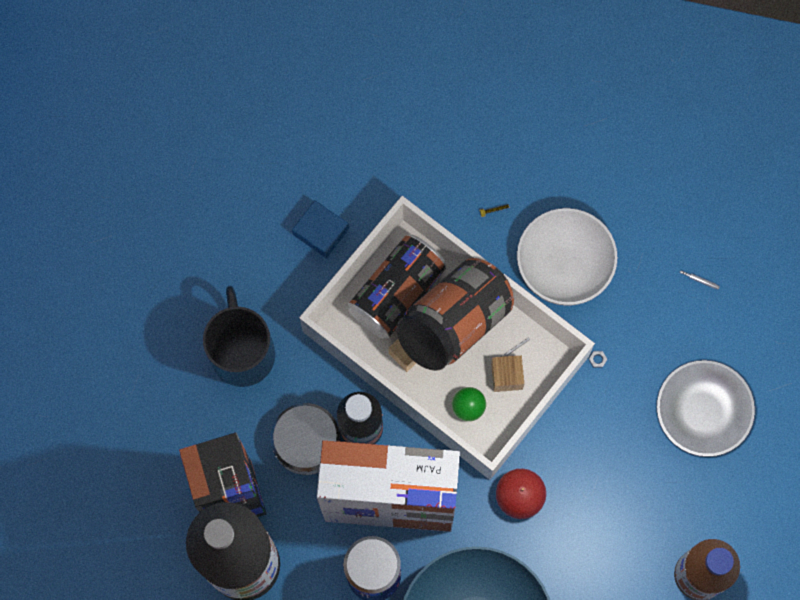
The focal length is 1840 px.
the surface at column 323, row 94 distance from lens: 2.39 metres.
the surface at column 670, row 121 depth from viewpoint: 2.38 metres.
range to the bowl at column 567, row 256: 2.33 metres.
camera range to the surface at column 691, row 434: 2.27 metres.
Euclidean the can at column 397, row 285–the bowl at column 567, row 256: 0.23 metres.
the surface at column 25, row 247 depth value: 2.34 metres.
